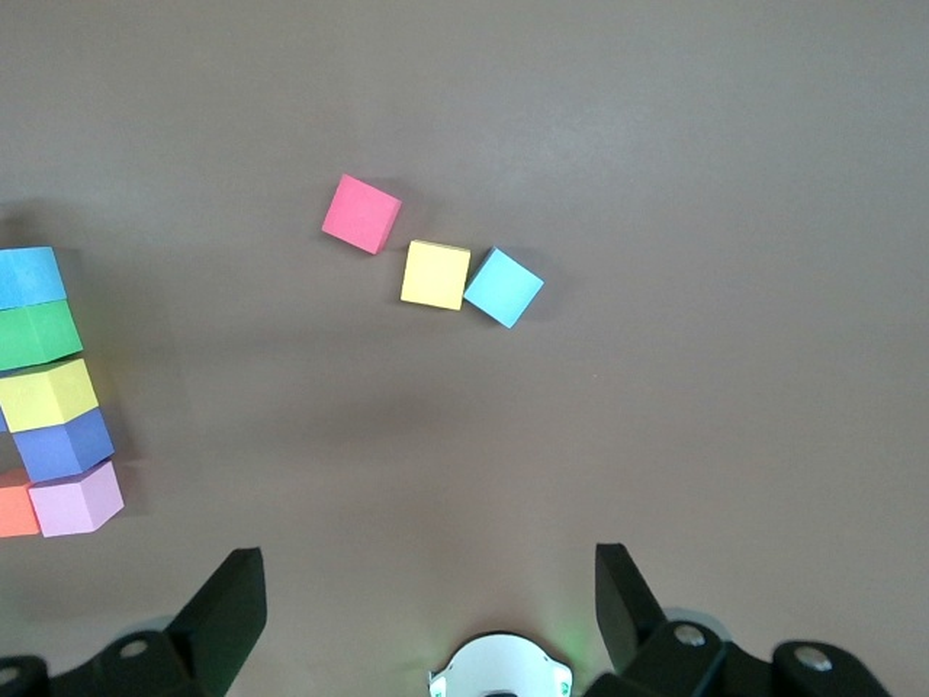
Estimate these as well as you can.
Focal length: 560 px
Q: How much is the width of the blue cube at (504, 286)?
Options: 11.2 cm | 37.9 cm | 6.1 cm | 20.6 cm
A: 6.1 cm
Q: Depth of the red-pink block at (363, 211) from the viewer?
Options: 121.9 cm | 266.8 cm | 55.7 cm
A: 55.7 cm
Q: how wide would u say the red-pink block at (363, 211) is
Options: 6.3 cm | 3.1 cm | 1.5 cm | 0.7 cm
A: 6.3 cm
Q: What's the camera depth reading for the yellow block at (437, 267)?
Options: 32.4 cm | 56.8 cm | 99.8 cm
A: 56.8 cm
